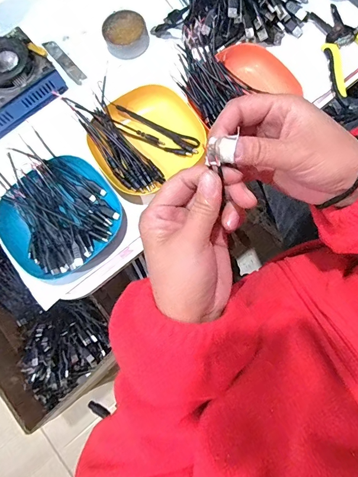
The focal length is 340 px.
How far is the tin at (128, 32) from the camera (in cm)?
49.9
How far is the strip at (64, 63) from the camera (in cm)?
50.4
